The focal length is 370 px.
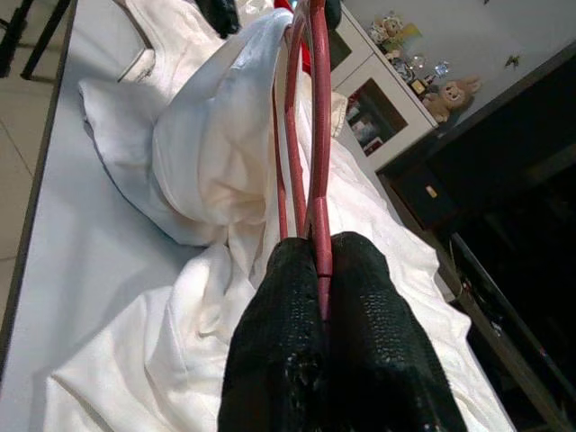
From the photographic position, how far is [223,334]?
0.235 metres

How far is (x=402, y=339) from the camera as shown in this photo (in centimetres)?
5.9

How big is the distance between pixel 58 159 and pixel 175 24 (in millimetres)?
268

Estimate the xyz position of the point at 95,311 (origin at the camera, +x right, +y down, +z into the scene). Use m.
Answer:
(-0.102, 0.053, 0.194)

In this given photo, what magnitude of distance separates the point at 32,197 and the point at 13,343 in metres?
0.097

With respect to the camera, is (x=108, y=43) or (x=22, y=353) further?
(x=108, y=43)

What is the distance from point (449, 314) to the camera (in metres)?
0.636

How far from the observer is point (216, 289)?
251mm

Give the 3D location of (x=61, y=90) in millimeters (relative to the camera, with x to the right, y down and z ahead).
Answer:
(-172, -94, 276)

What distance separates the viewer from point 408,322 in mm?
63

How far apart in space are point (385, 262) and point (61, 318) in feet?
0.564

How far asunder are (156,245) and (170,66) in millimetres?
219

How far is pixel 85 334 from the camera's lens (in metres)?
0.182

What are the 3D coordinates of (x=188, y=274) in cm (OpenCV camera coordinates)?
(-6.4, 3.9, 23.6)

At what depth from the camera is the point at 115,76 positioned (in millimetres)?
331

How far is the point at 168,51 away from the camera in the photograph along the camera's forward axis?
1.254 feet

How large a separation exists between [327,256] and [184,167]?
0.573 feet

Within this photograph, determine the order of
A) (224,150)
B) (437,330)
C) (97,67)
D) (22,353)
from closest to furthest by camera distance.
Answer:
1. (22,353)
2. (224,150)
3. (97,67)
4. (437,330)

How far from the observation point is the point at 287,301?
6.5 centimetres

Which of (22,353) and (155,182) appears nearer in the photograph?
(22,353)

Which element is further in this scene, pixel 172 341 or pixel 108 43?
pixel 108 43

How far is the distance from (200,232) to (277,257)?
20.5cm

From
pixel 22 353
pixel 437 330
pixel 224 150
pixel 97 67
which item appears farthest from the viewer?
pixel 437 330
